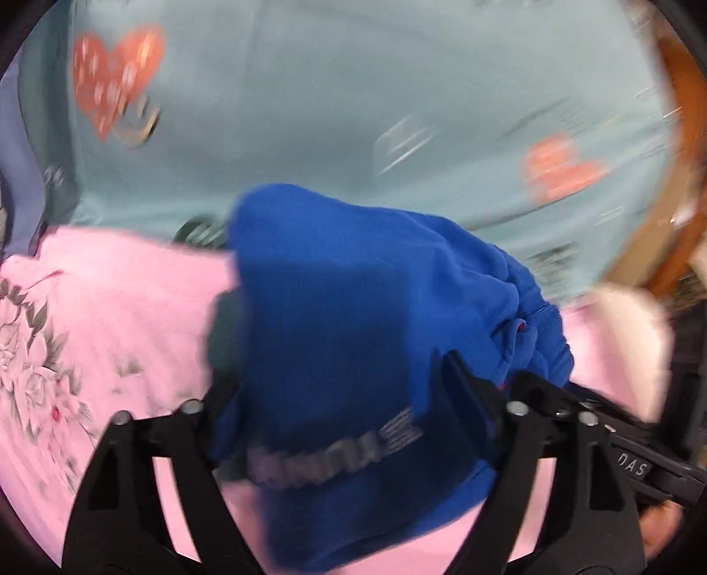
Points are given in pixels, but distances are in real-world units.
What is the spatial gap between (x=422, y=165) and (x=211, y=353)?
0.274 metres

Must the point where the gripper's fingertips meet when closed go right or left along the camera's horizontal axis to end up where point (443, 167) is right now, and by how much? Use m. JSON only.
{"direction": "right", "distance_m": 0.102}

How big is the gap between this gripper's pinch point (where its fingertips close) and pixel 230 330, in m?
0.116

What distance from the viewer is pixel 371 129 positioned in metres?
0.239

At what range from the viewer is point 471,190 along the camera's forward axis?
292 millimetres

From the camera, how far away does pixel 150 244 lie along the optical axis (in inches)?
8.70

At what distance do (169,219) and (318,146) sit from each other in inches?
7.41

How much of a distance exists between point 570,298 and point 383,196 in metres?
0.512

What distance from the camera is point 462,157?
0.270 meters

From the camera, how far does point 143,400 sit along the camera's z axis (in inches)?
6.08

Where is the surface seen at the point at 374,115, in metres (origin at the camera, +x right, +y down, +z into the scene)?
(0.020, -0.160, 0.227)

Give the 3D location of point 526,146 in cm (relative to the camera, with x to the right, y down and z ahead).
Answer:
(22.1, -17.2, 26.5)

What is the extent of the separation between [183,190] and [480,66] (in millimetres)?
352

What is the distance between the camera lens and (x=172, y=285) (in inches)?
8.59

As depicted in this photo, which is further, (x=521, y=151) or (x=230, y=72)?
(x=521, y=151)

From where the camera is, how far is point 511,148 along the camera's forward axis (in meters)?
0.266

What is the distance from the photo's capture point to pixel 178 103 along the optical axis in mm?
177

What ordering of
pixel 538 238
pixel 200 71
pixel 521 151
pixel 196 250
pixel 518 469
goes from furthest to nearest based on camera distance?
pixel 538 238, pixel 521 151, pixel 196 250, pixel 200 71, pixel 518 469

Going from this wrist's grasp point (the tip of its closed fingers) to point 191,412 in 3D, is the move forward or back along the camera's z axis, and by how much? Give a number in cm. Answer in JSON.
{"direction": "back", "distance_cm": 6.3}

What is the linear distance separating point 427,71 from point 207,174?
0.249m

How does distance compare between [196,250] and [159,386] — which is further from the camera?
[196,250]

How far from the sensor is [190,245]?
0.803 feet

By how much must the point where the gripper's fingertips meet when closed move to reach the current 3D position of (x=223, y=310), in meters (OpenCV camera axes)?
(-0.108, -0.010, 0.077)

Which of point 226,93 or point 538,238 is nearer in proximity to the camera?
point 226,93

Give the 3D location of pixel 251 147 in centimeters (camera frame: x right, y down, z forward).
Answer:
(-10.1, -13.2, 23.4)

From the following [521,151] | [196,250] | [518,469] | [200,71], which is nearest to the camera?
[518,469]

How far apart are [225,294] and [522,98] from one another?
15.22 inches
